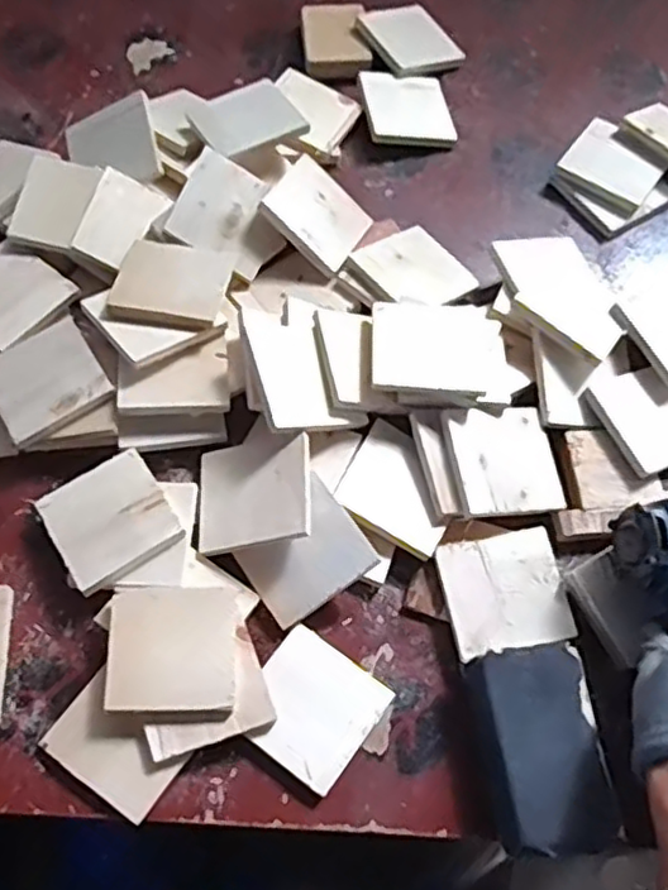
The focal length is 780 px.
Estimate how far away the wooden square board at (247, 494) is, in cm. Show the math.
Endpoints: (252, 438), (252, 546)
Real size ≈ 8.4 cm
Apparent size = 546 - 438 = 108 px
Distance = focal length × real size / apparent size = 780 × 8.4 / 108 = 60.7 cm
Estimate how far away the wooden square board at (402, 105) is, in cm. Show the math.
Endpoints: (364, 110), (449, 110)
Real size ≈ 8.8 cm
Apparent size = 449 - 364 = 85 px
Distance = focal length × real size / apparent size = 780 × 8.8 / 85 = 80.8 cm
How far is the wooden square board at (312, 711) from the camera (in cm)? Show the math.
Endpoints: (348, 658), (271, 759)
Real size ≈ 9.3 cm
Apparent size = √((348 - 271)² + (759 - 658)²) = 127 px
Distance = focal length × real size / apparent size = 780 × 9.3 / 127 = 57.1 cm
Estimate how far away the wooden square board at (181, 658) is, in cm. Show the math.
Endpoints: (106, 651), (237, 650)
Real size ≈ 9.2 cm
Apparent size = √((237 - 106)² + (651 - 650)²) = 131 px
Distance = focal length × real size / apparent size = 780 × 9.2 / 131 = 54.8 cm
